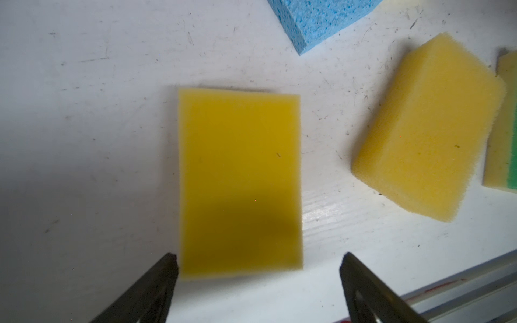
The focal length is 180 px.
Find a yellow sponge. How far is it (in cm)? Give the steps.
Position in the image: (239, 129)
Edges: (180, 183), (300, 182)
Span in pixels = √((300 - 180)² + (183 - 182)²) = 120 px
True span ≈ 7.0 cm
Distance = focal length × true span / span in pixels = 180 × 7.0 / 120 = 10.5 cm
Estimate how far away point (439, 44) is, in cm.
12.9
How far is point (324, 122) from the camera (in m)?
0.142
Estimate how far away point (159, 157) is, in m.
0.125
